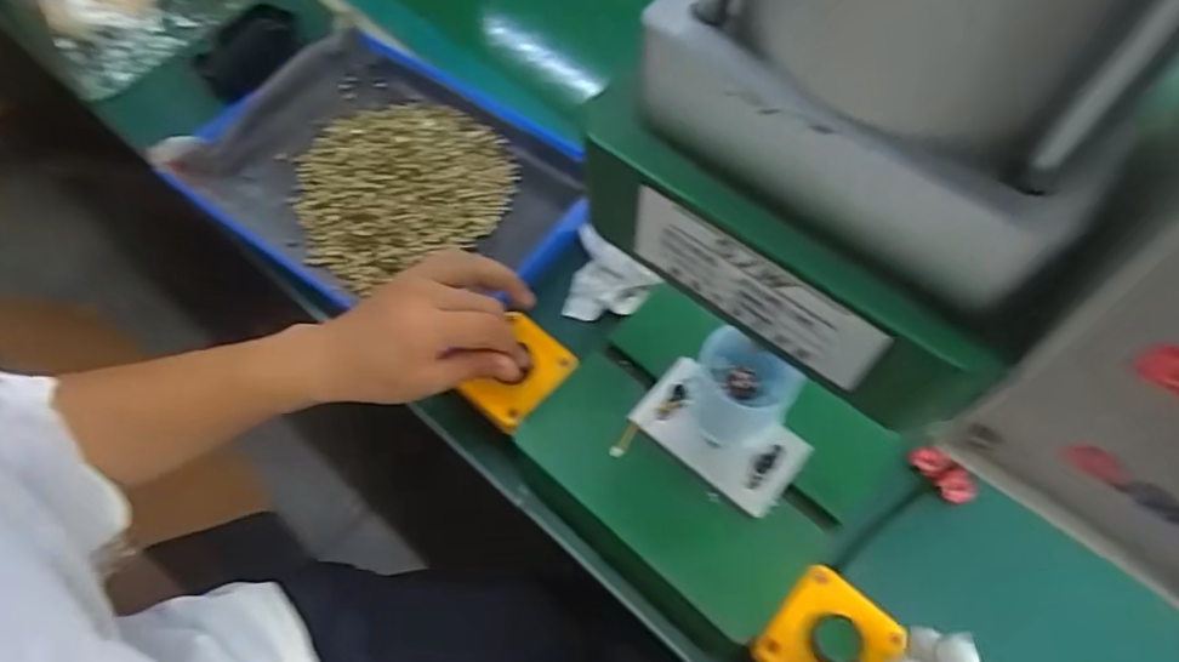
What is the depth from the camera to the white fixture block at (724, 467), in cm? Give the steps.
Opposite edges: (637, 403), (776, 503)
True size parallel to the image plane ≈ 10.8 cm
Size in the image = √((776 - 637)² + (503 - 403)²) = 171 px
Focal length ≈ 710 px
Depth = focal length × true size / size in the image = 710 × 10.8 / 171 = 44.8 cm
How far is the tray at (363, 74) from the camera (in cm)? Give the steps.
Opposite edges: (272, 76), (532, 284)
True size parallel to the image plane ≈ 28.5 cm
Size in the image = √((532 - 272)² + (284 - 76)²) = 333 px
Depth = focal length × true size / size in the image = 710 × 28.5 / 333 = 60.8 cm
